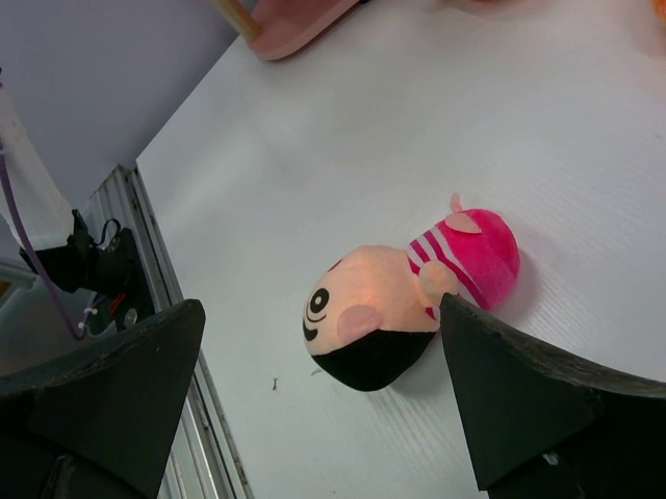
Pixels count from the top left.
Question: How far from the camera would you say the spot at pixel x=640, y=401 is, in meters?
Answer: Close to 0.05 meters.

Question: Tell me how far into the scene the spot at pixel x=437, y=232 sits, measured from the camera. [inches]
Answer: It's about 12 inches away.

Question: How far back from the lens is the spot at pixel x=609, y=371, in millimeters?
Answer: It's about 81 millimeters away.

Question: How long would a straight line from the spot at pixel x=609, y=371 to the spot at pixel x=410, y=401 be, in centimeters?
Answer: approx 27 centimeters

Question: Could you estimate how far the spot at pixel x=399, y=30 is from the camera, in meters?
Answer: The depth is 0.50 meters.

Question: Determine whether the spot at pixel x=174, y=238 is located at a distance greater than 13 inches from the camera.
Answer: yes

